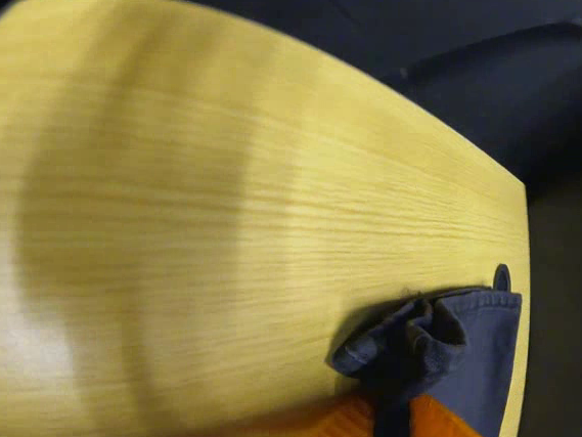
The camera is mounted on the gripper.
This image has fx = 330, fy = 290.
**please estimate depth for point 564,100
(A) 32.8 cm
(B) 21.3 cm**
(A)

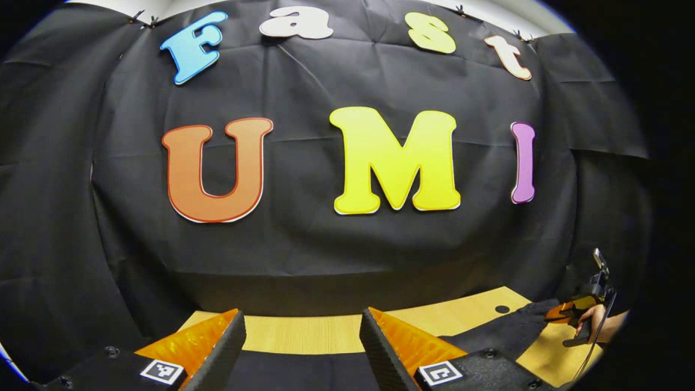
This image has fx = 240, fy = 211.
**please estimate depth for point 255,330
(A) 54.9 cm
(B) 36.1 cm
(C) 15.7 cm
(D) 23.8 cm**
(A)

